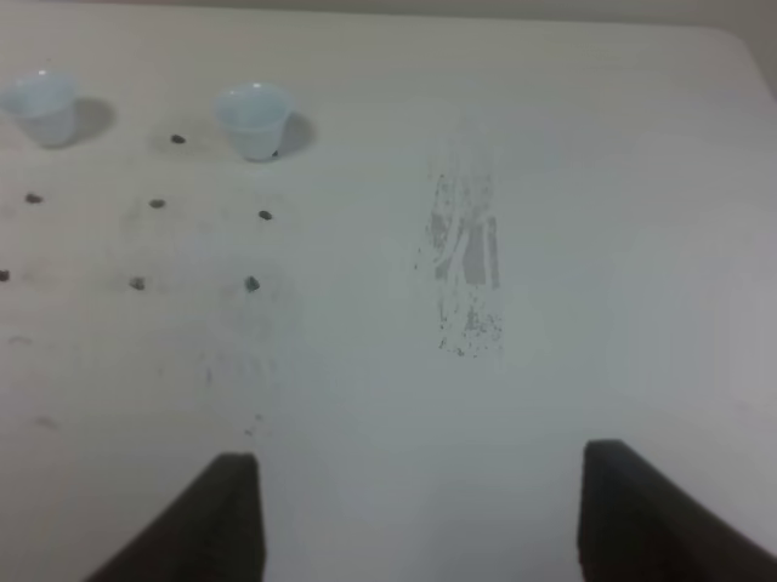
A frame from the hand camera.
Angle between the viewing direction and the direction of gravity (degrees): 40
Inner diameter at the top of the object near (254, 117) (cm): 4.9
